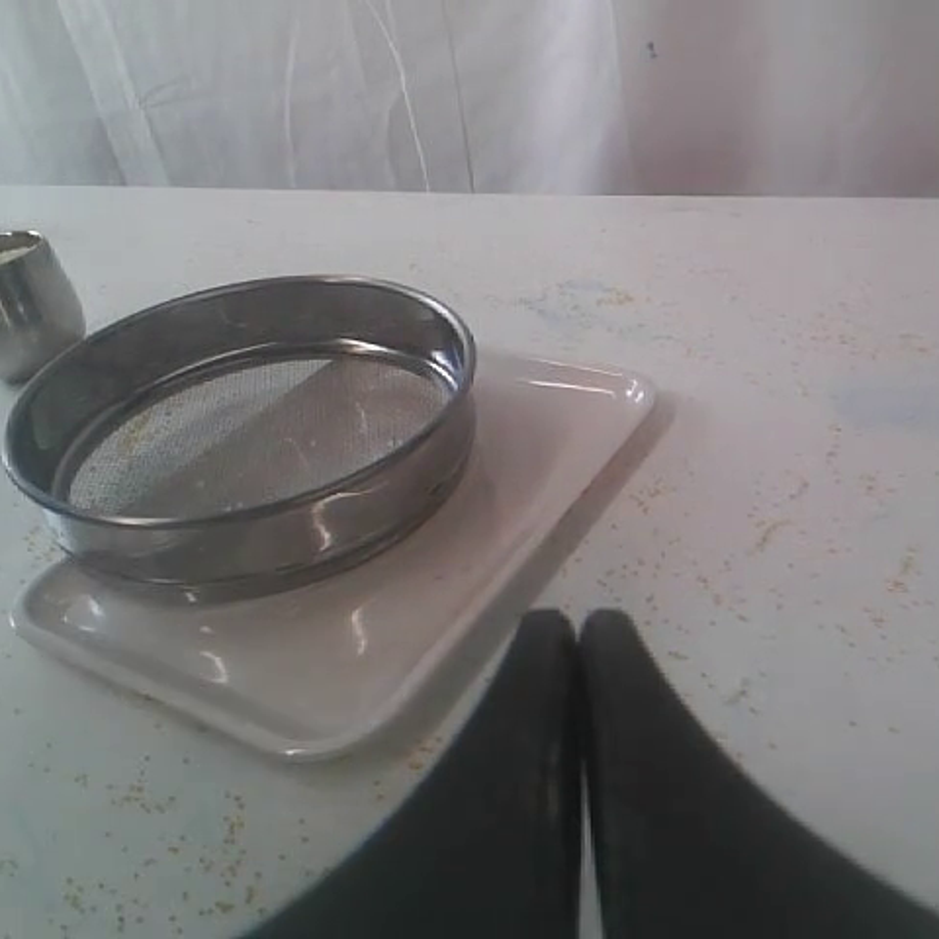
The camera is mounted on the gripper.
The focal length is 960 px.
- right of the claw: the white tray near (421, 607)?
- No
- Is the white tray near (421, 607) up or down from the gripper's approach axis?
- Down
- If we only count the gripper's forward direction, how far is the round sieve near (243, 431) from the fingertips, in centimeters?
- 36.7 centimeters
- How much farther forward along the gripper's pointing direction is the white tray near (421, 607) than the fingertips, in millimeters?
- 229 millimeters
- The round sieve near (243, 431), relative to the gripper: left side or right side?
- Left
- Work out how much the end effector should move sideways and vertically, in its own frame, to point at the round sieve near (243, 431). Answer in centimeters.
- Left: 15.9 centimeters / down: 10.0 centimeters
